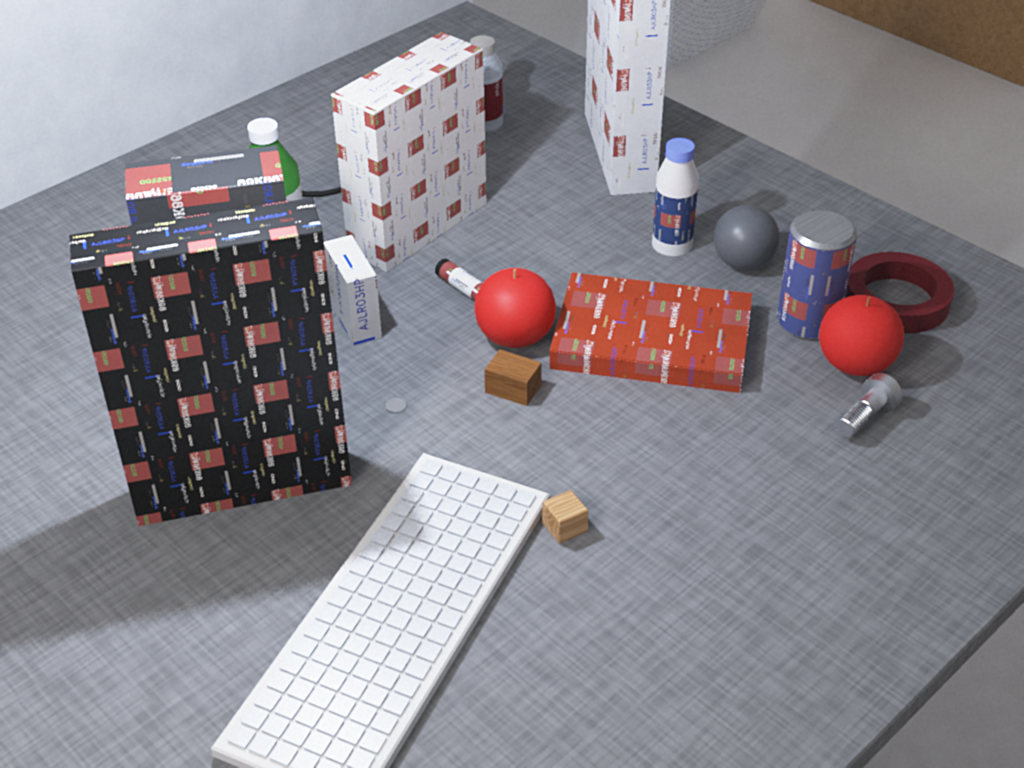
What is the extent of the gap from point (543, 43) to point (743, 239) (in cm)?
57.7

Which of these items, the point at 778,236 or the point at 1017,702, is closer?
the point at 778,236

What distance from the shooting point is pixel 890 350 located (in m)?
1.403

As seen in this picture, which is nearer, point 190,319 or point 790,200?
point 190,319

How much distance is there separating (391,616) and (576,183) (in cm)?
69.6

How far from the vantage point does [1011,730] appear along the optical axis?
1.875 meters

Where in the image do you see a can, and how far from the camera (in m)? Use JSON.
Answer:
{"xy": [815, 270], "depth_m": 1.427}

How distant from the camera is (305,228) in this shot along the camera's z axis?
1.146 m

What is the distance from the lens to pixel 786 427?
1.390 m

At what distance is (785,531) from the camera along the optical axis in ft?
4.227

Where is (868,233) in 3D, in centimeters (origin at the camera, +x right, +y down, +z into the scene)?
(40.6, -17.1, 163.0)

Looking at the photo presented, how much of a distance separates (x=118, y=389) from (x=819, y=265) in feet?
2.246

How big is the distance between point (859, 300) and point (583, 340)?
0.907 ft

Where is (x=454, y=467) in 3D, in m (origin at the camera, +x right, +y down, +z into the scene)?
(-0.054, 0.078, 1.333)

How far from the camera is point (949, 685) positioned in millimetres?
1929

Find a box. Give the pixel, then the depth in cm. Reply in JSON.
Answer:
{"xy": [353, 290], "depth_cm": 144.2}

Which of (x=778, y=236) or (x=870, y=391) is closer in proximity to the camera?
(x=870, y=391)

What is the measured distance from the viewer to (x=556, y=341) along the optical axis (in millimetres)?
1451

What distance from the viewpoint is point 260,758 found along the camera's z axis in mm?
1098
